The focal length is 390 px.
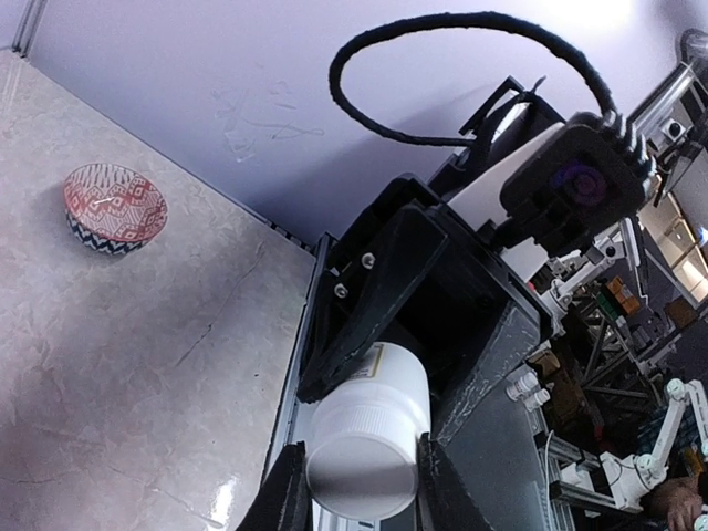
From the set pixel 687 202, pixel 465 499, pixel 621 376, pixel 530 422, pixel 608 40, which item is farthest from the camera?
pixel 687 202

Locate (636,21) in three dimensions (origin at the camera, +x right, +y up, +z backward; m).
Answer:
(0.475, 0.413, -0.447)

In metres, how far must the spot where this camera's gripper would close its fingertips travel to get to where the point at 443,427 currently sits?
0.030

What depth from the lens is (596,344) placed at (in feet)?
10.655

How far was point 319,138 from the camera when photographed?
0.607 meters

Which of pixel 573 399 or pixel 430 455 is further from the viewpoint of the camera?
pixel 573 399

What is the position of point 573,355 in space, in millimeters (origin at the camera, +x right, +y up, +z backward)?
(2216, -911, -3482)

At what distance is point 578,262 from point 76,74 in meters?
1.426

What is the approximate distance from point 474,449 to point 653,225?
4755 millimetres

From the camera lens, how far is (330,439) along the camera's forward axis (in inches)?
3.22

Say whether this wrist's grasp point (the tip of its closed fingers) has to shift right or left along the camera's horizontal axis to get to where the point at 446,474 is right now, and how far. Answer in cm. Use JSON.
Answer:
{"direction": "right", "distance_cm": 1.8}

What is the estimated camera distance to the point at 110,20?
490 mm

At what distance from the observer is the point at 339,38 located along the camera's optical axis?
1.710ft

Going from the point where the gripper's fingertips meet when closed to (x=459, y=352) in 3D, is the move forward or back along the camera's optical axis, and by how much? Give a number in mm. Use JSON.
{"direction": "forward", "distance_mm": 55}

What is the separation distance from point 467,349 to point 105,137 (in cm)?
56.9

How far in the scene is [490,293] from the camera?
15.1 centimetres

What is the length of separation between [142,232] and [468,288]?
1.191 ft

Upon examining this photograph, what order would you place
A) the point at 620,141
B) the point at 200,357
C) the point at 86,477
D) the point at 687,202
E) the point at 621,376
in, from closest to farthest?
the point at 620,141, the point at 86,477, the point at 200,357, the point at 621,376, the point at 687,202

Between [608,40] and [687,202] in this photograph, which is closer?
[608,40]

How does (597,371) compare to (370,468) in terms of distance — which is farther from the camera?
(597,371)

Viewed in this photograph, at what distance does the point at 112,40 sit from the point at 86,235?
1.500 ft

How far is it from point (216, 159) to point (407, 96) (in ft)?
1.103

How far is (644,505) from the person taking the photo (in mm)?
624

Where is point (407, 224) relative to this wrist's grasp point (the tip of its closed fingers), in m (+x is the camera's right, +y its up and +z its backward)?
(0.018, 0.066, -0.048)

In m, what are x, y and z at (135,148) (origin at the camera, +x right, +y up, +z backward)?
(-0.328, 0.175, -0.503)

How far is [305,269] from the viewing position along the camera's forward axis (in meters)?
0.579

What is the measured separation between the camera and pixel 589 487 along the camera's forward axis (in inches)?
25.19
